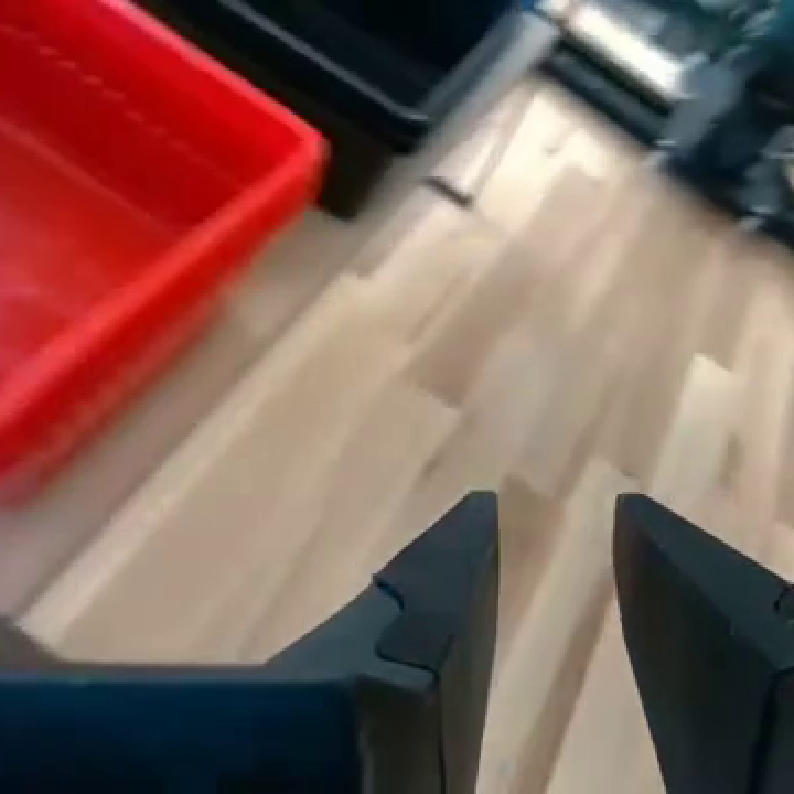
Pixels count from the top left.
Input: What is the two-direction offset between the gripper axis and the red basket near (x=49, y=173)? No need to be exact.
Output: Left by 153 mm, then up by 48 mm.
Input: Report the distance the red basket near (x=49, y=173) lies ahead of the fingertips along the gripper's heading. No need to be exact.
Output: 136 mm.
